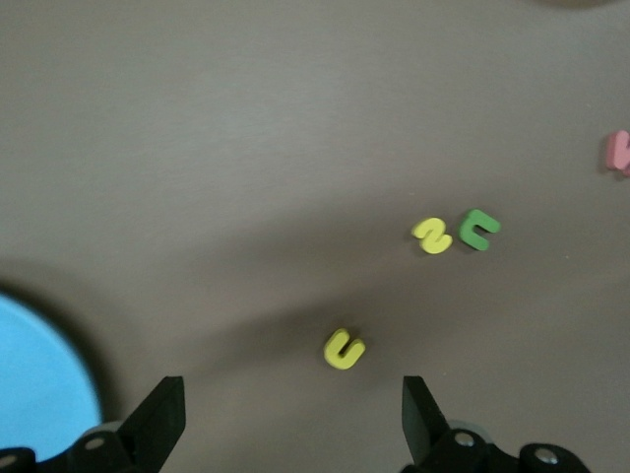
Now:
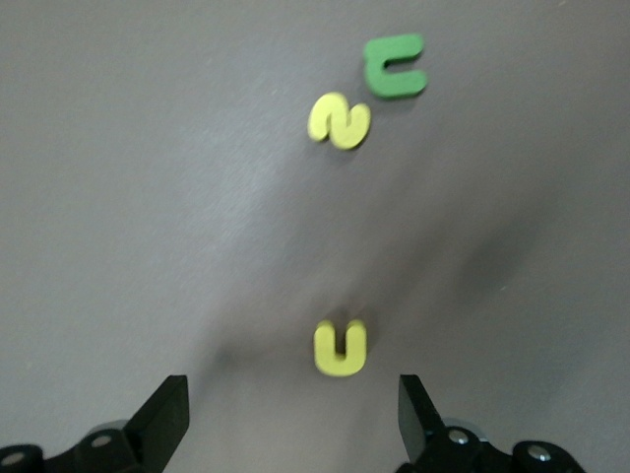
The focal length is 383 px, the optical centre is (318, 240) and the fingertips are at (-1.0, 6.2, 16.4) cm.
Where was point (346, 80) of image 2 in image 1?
[451, 219]
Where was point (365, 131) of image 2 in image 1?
[442, 250]
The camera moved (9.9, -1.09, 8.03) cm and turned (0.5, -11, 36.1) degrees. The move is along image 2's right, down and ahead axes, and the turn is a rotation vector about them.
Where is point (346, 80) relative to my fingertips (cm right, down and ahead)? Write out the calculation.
In image 1: (451, 219)
Lens distortion: small
With the camera's turn undone = (451, 219) rotated by (-0.5, 11, -36.1) degrees = (493, 117)
Shift in x = 493 − 346 = 147 px
Pixels from centre = 493 − 318 = 175 px
Depth = (focal length × move right − pixels from centre × move ahead) / shift = (383 × 9.9 − 175 × 8.03) / 147 = (3791.7 − 1405.25) / 147 = 2386.45 / 147 = 16.2 cm
Right of the camera = (x − centre x) × depth / focal length = (346 − 318) × 16.2 / 383 = 1.2 cm
Down from the camera = (y − centre y) × depth / focal length = (80 − 240) × 16.2 / 383 = -6.8 cm
Offset = (right, down, depth) − fingertips = (1.2, -6.8, 16.2) − (-1.0, 6.2, 16.4) = (2.2, -13.0, -0.2) cm
Is that point where the fingertips would close? no
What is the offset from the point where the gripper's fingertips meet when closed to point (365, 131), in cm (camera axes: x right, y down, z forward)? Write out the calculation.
In image 1: (442, 250)
Lens distortion: small
With the camera's turn undone = (442, 250) rotated by (-0.5, 11, -36.1) degrees = (506, 149)
Shift in x = 506 − 365 = 141 px
Pixels from centre = 506 − 318 = 188 px
Depth = (focal length × move right − pixels from centre × move ahead) / shift = (383 × 9.9 − 188 × 8.03) / 141 = (3791.7 − 1509.64) / 141 = 2282.06 / 141 = 16.2 cm
Right of the camera = (x − centre x) × depth / focal length = (365 − 318) × 16.2 / 383 = 2.0 cm
Down from the camera = (y − centre y) × depth / focal length = (131 − 240) × 16.2 / 383 = -4.6 cm
Offset = (right, down, depth) − fingertips = (2.0, -4.6, 16.2) − (-1.0, 6.2, 16.4) = (3.0, -10.8, -0.2) cm
Is that point where the fingertips would close? no
